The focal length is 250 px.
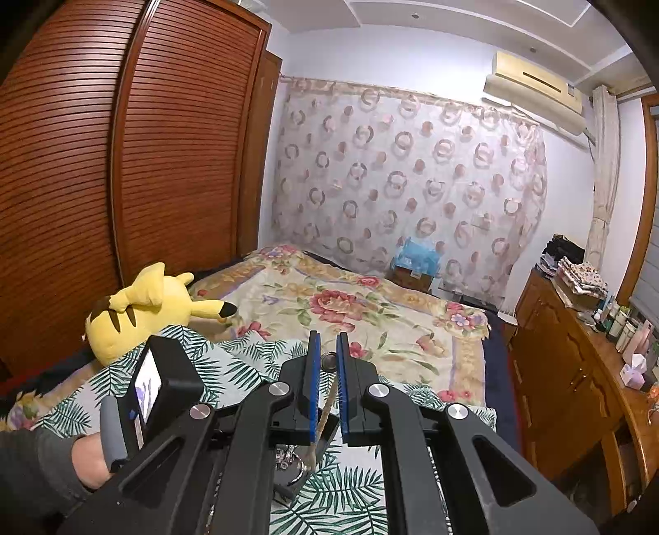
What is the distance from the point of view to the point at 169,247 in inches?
37.94

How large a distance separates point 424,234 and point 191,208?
1.65m

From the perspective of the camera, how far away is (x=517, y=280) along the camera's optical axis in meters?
1.67

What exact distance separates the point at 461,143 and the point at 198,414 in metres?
2.07

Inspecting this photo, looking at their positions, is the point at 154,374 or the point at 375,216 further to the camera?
the point at 375,216

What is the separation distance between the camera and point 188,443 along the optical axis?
50mm

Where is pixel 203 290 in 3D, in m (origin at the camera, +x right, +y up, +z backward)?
(-0.524, -0.054, -0.974)

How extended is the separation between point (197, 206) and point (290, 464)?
1.12 meters

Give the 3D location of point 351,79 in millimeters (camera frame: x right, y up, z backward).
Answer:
(195, 1643, -1618)

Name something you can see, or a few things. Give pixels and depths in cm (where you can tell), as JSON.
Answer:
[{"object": "yellow plush toy", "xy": [153, 305], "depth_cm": 62.1}, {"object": "strand", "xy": [323, 420]}]

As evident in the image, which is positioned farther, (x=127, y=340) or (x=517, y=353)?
(x=517, y=353)

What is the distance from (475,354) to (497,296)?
1.09 metres

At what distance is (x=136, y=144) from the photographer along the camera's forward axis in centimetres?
62.6

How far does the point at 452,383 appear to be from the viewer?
801mm

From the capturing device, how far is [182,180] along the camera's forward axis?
906 millimetres

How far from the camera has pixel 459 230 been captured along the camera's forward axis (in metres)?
1.76

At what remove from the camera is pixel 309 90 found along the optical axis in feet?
5.79

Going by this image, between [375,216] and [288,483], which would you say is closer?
[288,483]
